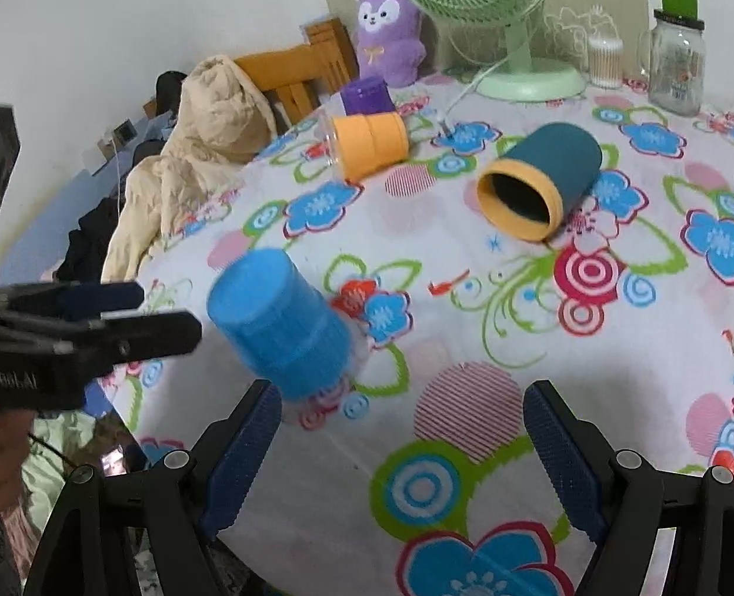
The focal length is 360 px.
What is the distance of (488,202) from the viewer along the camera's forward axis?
0.848 feet

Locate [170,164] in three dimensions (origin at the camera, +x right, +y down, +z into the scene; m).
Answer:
(-0.399, -0.261, 0.614)

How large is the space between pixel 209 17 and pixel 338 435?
1.037 m

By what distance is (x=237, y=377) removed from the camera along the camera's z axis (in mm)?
249

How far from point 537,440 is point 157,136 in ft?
4.189

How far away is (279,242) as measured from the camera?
340mm

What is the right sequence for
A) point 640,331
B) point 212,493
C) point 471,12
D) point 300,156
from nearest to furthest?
point 212,493, point 640,331, point 471,12, point 300,156

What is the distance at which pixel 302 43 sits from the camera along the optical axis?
0.663 m

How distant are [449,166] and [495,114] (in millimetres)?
135

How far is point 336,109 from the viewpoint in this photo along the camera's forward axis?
55.0cm

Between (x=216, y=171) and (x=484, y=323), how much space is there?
2.334 feet

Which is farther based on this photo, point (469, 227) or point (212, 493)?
point (469, 227)

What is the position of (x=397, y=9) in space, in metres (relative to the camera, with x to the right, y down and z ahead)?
(0.038, -0.472, 0.454)

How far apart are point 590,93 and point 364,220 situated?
37.8 cm

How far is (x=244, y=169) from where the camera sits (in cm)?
50.0

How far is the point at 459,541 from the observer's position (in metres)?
0.140

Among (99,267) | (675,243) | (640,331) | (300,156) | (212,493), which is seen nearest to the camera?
(212,493)

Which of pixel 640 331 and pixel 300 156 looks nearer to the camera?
pixel 640 331

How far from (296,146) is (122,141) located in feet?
3.497

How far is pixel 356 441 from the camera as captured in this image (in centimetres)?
19.2

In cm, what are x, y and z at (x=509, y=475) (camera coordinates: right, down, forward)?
(6.8, 8.8, 15.3)

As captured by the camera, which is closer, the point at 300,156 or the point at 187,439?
the point at 187,439

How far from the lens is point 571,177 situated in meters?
0.214
